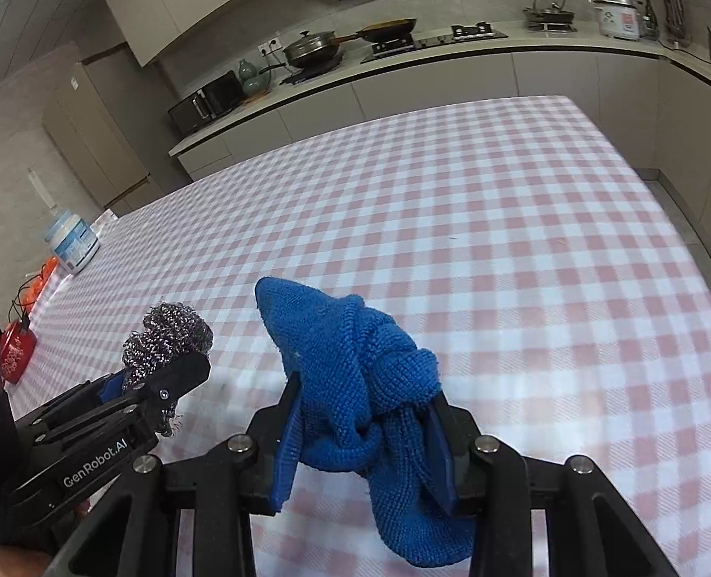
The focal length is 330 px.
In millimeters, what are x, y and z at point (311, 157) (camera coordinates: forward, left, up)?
(456, 64, 193)

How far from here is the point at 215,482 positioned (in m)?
0.06

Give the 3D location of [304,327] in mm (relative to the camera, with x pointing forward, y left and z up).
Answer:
(114, 18, -14)

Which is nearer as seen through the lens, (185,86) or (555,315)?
(555,315)

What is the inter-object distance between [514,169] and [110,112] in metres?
2.43

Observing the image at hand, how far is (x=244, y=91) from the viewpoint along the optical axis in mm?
1887

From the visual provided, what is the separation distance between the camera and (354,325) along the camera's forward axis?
10.5 centimetres

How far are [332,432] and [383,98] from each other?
1634 millimetres

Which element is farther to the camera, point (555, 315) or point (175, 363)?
point (555, 315)

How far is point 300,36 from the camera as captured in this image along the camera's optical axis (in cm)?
164.9

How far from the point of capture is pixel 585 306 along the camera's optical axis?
0.16 m

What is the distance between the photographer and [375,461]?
0.09 metres

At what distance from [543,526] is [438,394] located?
0.307 feet

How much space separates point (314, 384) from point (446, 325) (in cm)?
11.8

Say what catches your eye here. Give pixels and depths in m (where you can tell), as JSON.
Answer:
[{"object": "blue label", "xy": [71, 245]}, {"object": "crumpled blue knitted cloth", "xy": [357, 376], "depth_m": 0.095}]

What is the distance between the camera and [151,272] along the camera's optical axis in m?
0.42

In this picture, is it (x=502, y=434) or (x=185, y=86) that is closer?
(x=502, y=434)

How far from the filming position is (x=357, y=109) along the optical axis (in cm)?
148.5
